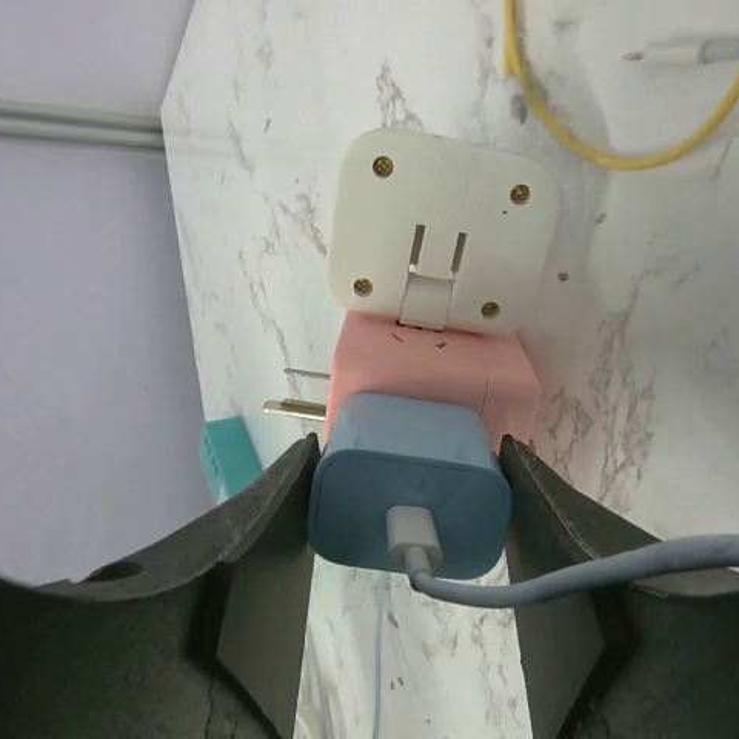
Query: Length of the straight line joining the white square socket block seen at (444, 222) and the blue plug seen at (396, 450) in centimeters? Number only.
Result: 8.2
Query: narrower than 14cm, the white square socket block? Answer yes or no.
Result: yes
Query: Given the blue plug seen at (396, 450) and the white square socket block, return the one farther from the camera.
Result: white square socket block
